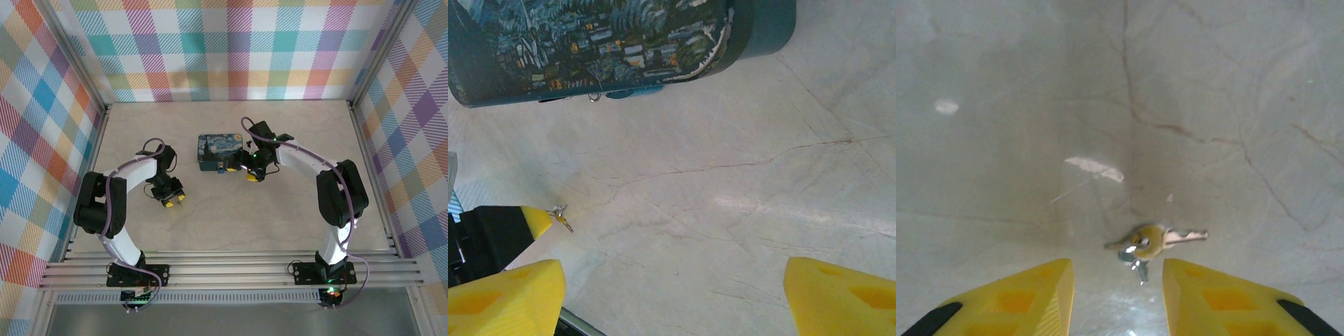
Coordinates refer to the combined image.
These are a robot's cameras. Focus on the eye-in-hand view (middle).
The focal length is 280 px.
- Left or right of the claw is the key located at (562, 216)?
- Left
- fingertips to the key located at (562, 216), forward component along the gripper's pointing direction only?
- 0.180 meters
